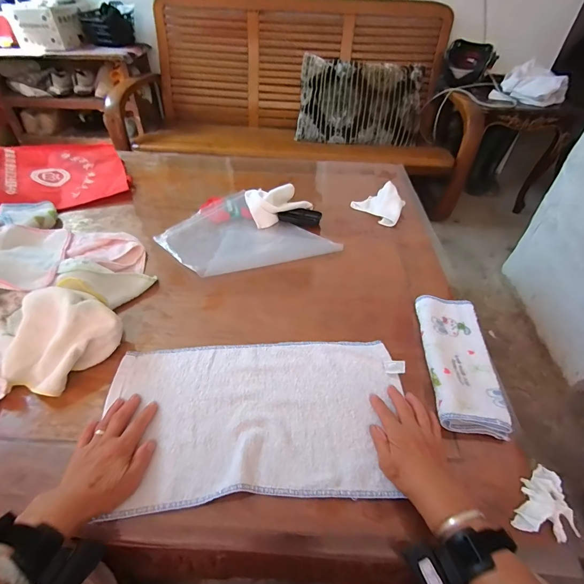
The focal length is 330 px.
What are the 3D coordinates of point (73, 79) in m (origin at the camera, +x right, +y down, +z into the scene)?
(-1.122, -1.089, 1.691)

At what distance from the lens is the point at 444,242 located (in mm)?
1593

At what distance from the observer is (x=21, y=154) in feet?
3.15

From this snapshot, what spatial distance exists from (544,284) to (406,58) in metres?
1.26

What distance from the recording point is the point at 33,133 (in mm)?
1803

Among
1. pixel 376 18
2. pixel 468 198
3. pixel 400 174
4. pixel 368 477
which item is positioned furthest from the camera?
pixel 468 198

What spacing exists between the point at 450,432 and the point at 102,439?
1.603 ft

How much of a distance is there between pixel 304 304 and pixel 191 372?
250mm

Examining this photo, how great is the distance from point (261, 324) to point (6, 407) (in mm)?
411

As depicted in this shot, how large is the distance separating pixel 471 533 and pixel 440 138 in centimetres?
206.5

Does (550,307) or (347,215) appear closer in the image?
(347,215)

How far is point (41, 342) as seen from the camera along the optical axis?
51.5cm

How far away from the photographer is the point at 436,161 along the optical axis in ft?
4.90

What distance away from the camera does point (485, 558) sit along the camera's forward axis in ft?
1.06

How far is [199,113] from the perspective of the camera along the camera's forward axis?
186.0cm

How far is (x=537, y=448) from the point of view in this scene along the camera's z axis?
102.5 cm

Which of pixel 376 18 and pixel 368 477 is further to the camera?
pixel 376 18

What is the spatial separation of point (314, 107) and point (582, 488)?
178.7cm

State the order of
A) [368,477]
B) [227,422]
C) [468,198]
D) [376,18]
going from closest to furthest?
[368,477]
[227,422]
[376,18]
[468,198]

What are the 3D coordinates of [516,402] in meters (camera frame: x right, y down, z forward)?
(0.744, 0.365, 1.089)

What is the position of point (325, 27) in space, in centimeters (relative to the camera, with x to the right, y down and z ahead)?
(16.5, -130.5, 162.5)

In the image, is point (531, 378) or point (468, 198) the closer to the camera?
point (531, 378)

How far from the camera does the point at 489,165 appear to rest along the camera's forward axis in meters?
1.87
